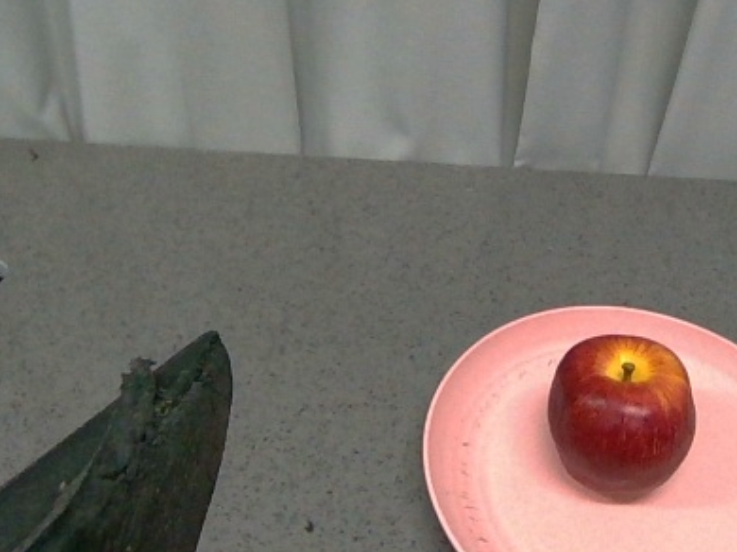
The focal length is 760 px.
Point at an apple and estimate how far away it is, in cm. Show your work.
Location: (622, 407)
Edge pixels: (621, 335), (621, 498)
Size in pixels = 498 - 335 = 163 px
Physical size ≈ 8.2 cm
Depth = focal length * physical size / size in pixels = 760 * 8.2 / 163 = 38.2 cm
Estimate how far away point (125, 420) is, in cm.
7.8
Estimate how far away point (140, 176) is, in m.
0.663
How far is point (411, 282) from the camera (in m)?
0.557
